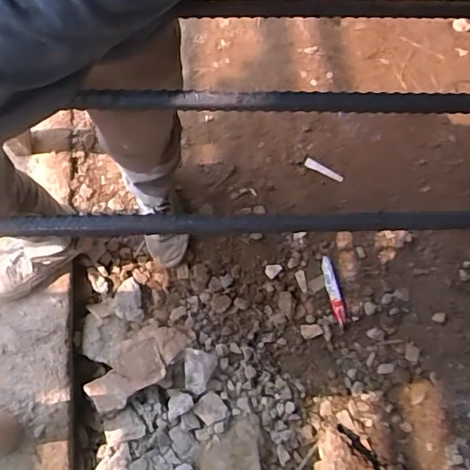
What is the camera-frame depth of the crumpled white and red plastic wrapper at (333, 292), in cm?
120.5
